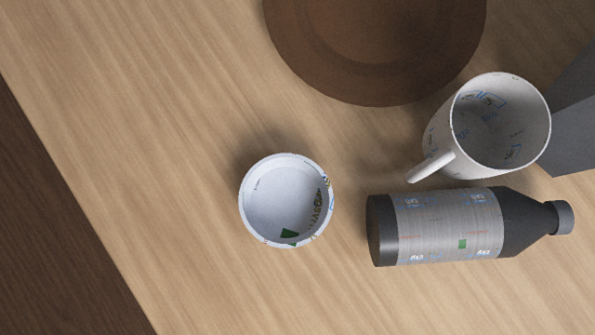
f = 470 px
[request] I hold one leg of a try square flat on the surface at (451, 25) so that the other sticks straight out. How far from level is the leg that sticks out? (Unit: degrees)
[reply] about 76°
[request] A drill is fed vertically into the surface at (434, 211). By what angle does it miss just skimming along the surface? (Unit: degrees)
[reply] about 67°
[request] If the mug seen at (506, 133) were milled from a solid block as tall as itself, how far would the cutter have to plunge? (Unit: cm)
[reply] about 9 cm
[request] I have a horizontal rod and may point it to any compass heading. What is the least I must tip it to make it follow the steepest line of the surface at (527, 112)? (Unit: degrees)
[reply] about 89°
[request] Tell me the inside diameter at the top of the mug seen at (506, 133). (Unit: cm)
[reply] about 7 cm
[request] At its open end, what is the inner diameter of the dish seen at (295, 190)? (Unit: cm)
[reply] about 8 cm
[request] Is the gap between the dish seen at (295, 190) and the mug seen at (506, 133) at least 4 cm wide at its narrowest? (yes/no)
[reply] yes
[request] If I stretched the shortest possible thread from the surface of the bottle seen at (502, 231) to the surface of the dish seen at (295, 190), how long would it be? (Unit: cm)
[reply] about 3 cm
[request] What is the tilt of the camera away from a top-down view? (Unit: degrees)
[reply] about 8°
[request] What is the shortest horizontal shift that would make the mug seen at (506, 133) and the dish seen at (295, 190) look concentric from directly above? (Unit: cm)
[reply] about 17 cm
